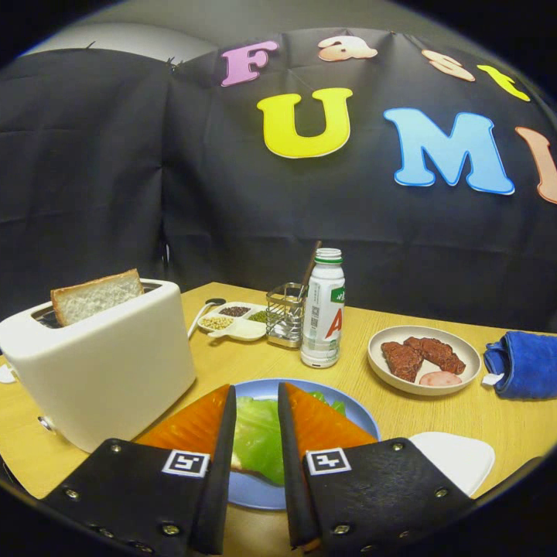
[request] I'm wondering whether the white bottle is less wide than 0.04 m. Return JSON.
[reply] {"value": false}
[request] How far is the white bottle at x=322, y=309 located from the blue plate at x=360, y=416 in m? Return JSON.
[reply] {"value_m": 0.172}
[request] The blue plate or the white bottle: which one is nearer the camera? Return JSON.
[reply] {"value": "blue plate"}
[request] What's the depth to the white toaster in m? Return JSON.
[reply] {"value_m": 0.174}
